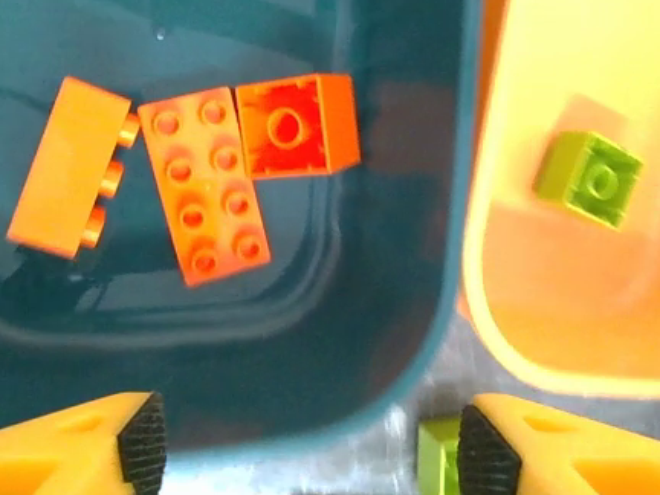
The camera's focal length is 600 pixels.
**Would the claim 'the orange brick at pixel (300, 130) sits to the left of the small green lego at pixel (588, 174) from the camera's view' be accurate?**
yes

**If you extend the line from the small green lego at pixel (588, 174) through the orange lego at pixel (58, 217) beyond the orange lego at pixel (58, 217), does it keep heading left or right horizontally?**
left

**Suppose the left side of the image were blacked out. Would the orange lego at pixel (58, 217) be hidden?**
yes

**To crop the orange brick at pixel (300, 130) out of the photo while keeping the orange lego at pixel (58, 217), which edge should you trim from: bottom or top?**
top

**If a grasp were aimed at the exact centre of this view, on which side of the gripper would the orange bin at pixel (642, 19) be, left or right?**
right

